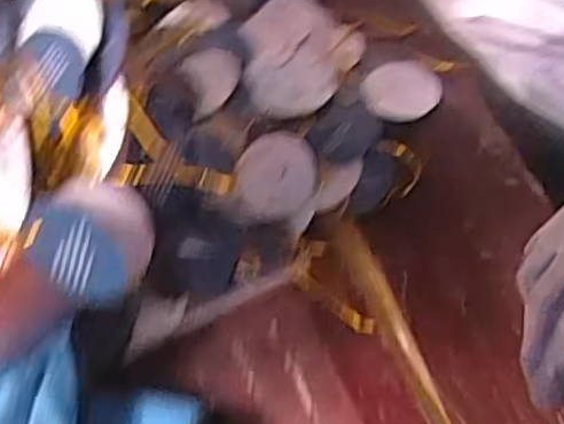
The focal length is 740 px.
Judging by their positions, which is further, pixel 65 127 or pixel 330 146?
pixel 330 146

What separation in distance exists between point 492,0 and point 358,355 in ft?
0.812

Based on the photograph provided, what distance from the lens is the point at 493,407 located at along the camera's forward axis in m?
0.428

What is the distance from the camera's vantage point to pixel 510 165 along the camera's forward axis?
478 mm

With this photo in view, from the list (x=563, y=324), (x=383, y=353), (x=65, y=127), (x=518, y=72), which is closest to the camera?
(x=65, y=127)

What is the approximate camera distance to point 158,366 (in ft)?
1.529

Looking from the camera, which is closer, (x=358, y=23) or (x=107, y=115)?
(x=107, y=115)

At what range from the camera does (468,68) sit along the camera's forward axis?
20.45 inches

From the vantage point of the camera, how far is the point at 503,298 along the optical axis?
1.479 feet

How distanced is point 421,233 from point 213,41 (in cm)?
20.2

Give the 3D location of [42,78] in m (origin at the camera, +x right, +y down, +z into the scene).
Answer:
(-0.110, -0.064, 0.369)

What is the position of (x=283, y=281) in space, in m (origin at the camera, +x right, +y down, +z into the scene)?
(0.002, 0.042, 0.466)

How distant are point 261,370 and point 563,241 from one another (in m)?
0.193

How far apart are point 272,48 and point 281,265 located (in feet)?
0.537

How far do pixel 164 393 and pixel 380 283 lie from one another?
0.139 metres

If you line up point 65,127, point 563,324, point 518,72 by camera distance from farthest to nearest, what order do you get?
point 518,72 > point 563,324 > point 65,127

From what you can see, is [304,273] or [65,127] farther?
[304,273]

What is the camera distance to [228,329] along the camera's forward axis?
466 millimetres

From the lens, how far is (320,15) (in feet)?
1.775

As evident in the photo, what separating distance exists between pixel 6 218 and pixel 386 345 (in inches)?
8.71

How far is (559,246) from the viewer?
1.330 feet

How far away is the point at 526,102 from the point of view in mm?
536

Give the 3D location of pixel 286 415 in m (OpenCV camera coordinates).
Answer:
(0.004, 0.118, 0.447)
